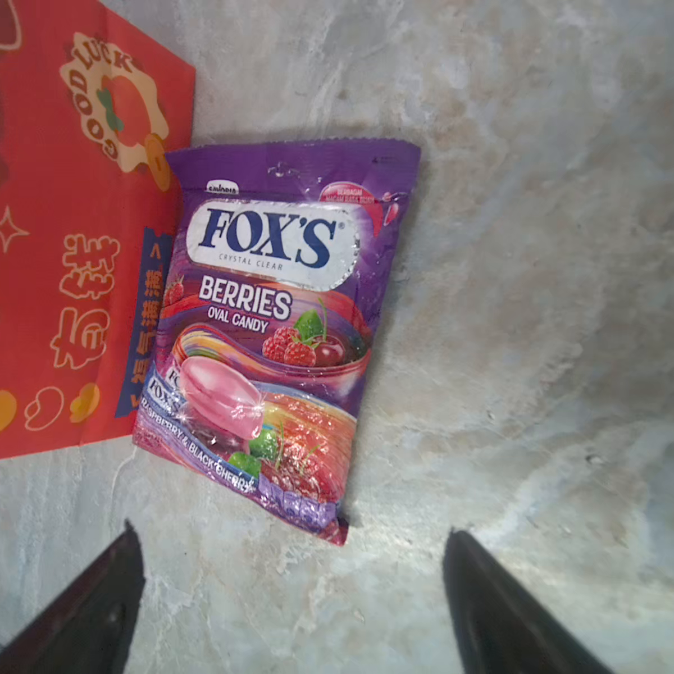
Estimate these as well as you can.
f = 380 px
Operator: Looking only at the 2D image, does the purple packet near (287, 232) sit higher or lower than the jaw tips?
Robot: Higher.
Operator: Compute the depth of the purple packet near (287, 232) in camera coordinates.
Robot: 6.6 inches.
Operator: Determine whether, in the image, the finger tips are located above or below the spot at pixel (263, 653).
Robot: Above.
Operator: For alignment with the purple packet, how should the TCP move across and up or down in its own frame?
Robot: 0.0 inches to the left / 2.0 inches up.
